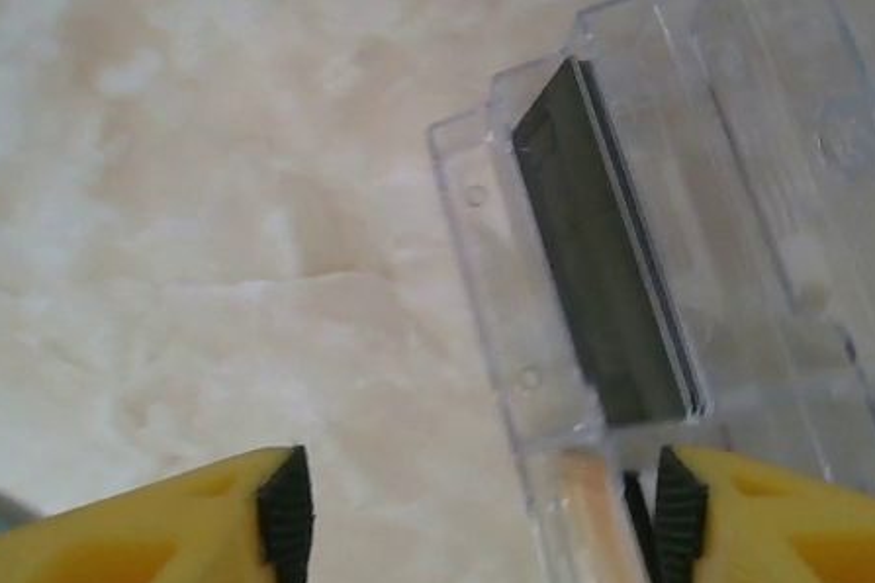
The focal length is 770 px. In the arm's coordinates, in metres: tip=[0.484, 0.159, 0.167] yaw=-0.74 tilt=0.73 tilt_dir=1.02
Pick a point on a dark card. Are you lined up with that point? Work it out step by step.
Dark card: pixel (607, 263)
Spot straight below the gripper: (562, 432)
Error right in the picture ≈ 0.017 m
Error up in the picture ≈ 0.041 m
Picture right, in the arm's axes = (cos(yaw), sin(yaw)) = (cos(-0.74), sin(-0.74)) = (0.738, -0.674)
Picture up, in the arm's axes = (-sin(yaw), cos(yaw)) = (0.674, 0.738)
Move = error right · picture right + error up · picture up = 0.017 · (0.738, -0.674) + 0.041 · (0.674, 0.738) = (0.040, 0.019) m
Goal = tip + move = (0.484, 0.159) + (0.040, 0.019) = (0.524, 0.178) m
Distance to move = √(0.040² + 0.019²) = 0.044 m
Lined up (within 0.02 m)? 0.044 ≥ 0.02, so no
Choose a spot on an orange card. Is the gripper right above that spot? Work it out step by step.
Orange card: pixel (588, 550)
Spot straight below the gripper: (562, 432)
Error right in the picture ≈ 0.007 m
Error up in the picture ≈ -0.034 m
Picture right, in the arm's axes = (cos(yaw), sin(yaw)) = (cos(-0.74), sin(-0.74)) = (0.738, -0.674)
Picture up, in the arm's axes = (-sin(yaw), cos(yaw)) = (0.674, 0.738)
Move = error right · picture right + error up · picture up = 0.007 · (0.738, -0.674) + (-0.034) · (0.674, 0.738) = (-0.018, -0.030) m
Goal = tip + move = (0.484, 0.159) + (-0.018, -0.030) = (0.466, 0.129) m
Distance to move = √((-0.018)² + (-0.030)²) = 0.035 m
Lined up (within 0.02 m)? 0.035 ≥ 0.02, so no
